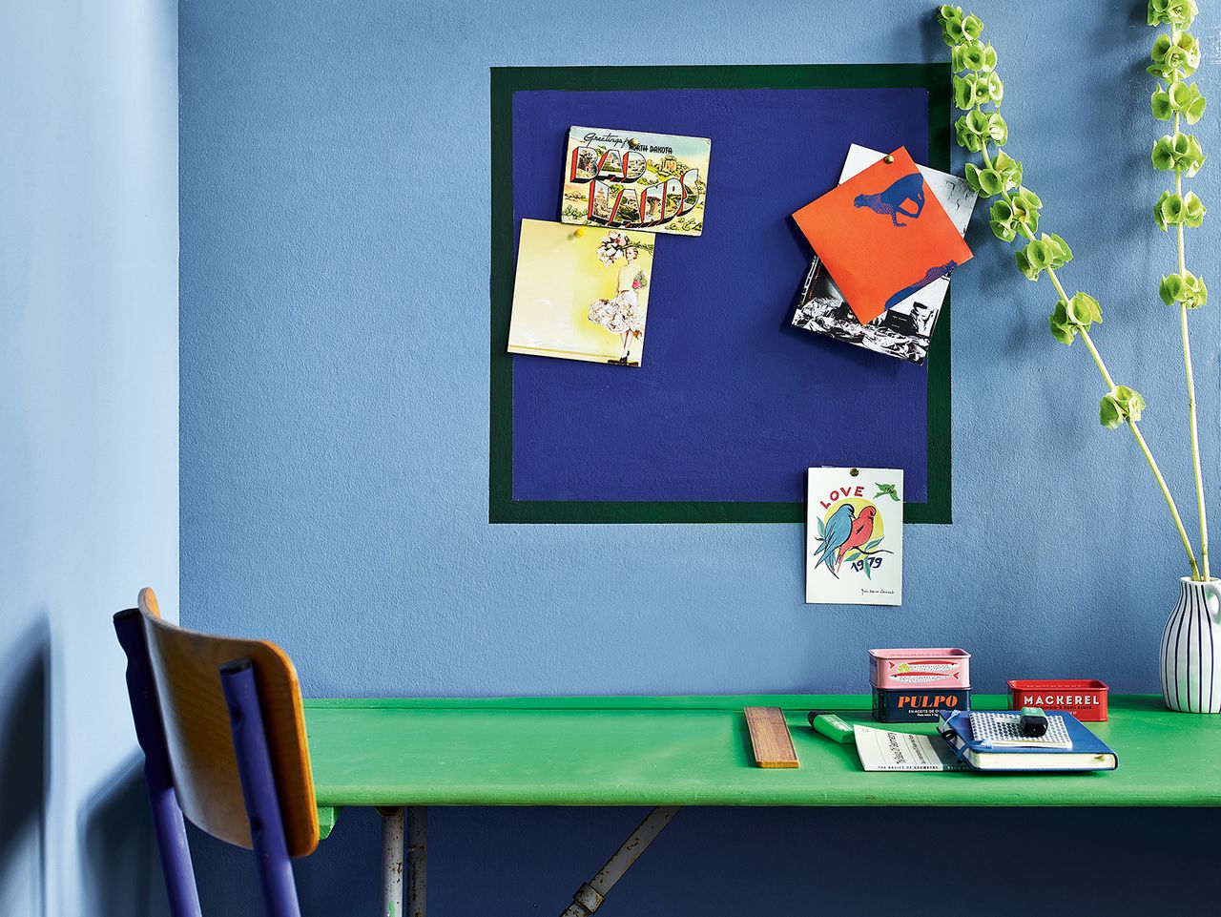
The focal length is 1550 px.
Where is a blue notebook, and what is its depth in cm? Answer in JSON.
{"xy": [1029, 755], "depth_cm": 139.2}
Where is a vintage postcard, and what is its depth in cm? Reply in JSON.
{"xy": [905, 314], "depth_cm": 164.4}
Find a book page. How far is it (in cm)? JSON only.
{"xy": [903, 751], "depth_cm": 144.3}
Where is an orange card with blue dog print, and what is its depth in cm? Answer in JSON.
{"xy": [883, 236], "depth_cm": 164.5}
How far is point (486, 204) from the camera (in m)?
1.65
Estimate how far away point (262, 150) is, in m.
1.65
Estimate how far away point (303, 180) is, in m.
1.65
